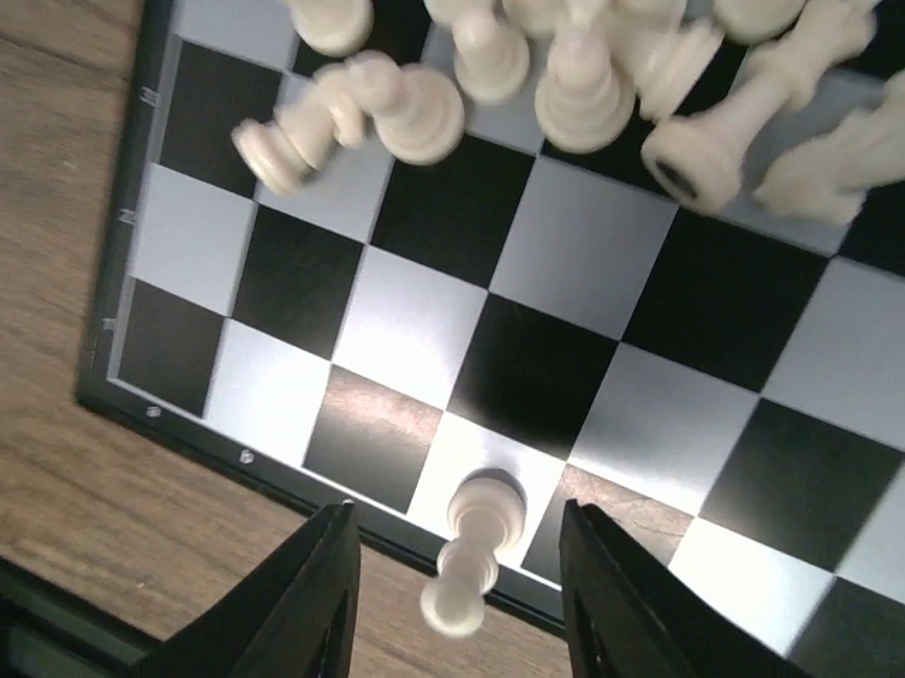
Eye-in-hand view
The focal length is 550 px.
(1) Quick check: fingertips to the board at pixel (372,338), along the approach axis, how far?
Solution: Approximately 5.2 centimetres.
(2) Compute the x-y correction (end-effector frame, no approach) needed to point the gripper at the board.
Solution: Shift 2.1 centimetres to the left and 1.4 centimetres up.
